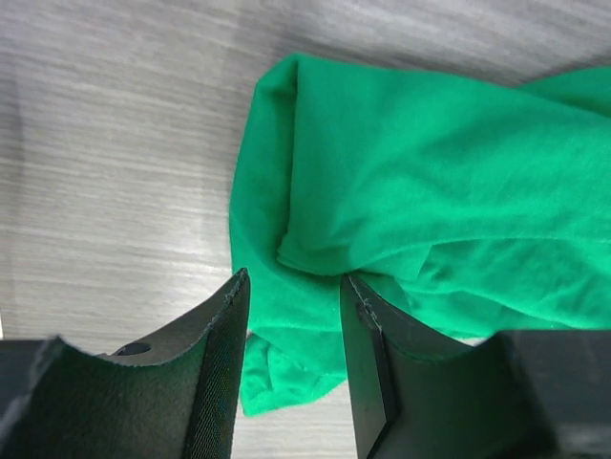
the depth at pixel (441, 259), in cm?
Approx. 19.8 centimetres
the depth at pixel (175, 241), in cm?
Approx. 19.7 centimetres
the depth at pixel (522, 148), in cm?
Approx. 15.4 centimetres
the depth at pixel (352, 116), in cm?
Approx. 14.3 centimetres
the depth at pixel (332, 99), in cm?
Approx. 14.3 centimetres
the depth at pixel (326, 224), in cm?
Approx. 15.2 centimetres
